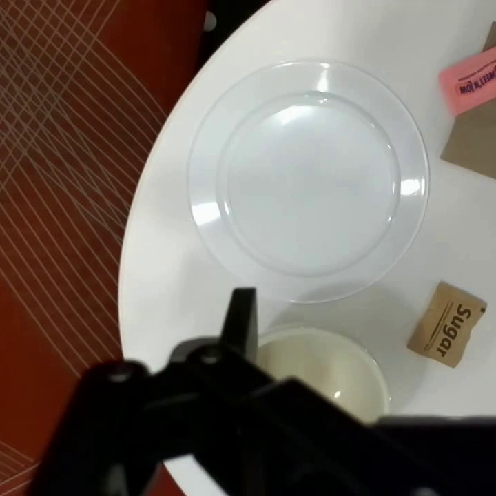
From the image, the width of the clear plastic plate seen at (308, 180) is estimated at 7 inches.
